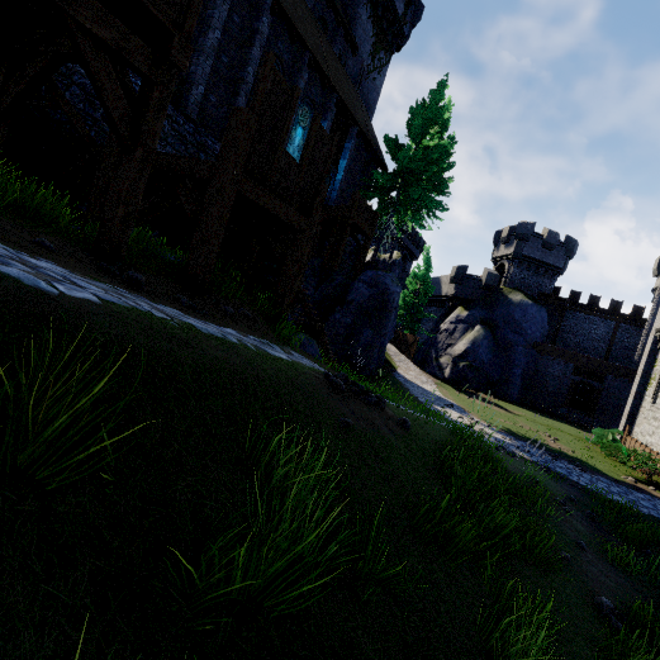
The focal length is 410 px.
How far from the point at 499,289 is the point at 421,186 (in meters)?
20.6

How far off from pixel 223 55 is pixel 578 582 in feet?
60.0

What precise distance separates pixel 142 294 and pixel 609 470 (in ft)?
67.0

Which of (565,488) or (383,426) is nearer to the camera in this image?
(383,426)

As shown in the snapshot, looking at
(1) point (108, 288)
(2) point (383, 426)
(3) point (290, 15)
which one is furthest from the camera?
(3) point (290, 15)

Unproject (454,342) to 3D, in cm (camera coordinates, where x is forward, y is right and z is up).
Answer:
(3792, 1195, -123)

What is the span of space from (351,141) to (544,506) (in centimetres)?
2161

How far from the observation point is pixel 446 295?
144ft

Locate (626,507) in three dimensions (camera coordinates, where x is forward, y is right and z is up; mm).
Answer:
(11530, 8915, -5330)

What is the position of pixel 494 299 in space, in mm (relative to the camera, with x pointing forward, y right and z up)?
(39013, 16398, 2996)

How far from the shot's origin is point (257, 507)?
2.75m

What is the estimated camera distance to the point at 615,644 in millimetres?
4437

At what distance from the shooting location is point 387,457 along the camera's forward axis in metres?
4.86

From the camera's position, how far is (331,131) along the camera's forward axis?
22276 millimetres

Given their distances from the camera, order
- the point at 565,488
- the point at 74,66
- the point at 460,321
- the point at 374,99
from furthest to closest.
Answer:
the point at 460,321 > the point at 374,99 > the point at 565,488 > the point at 74,66

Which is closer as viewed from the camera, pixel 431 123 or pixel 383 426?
pixel 383 426

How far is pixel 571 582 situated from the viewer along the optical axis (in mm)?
5761

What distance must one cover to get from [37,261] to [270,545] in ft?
10.8

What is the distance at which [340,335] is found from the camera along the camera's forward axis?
2313 cm

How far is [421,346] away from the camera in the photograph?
140 feet

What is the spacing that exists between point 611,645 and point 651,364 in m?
28.3

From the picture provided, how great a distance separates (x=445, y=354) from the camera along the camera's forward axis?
37.6 meters
